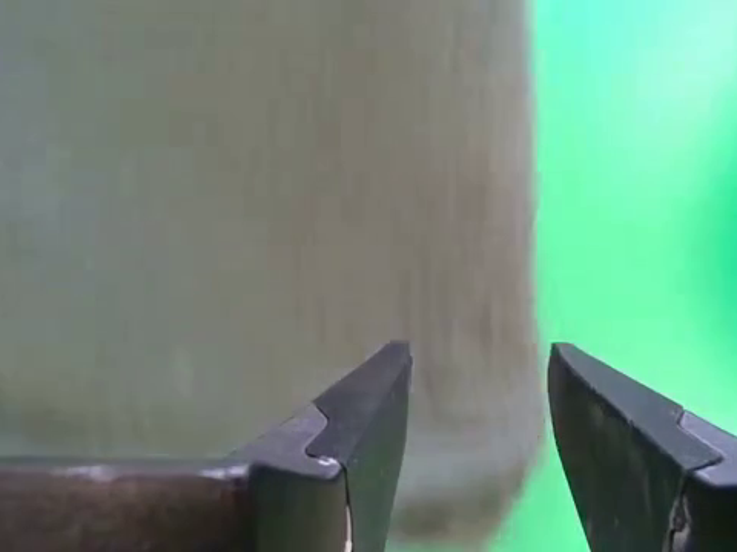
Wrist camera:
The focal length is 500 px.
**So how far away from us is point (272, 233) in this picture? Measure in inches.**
Approx. 6.9 inches

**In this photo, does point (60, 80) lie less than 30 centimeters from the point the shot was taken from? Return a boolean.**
True

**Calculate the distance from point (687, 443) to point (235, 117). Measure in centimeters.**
Approx. 16.2 centimeters

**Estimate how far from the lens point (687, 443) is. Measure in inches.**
Approx. 2.3 inches

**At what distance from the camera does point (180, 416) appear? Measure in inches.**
Approx. 6.6 inches

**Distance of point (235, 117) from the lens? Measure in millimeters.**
Approx. 175 millimeters

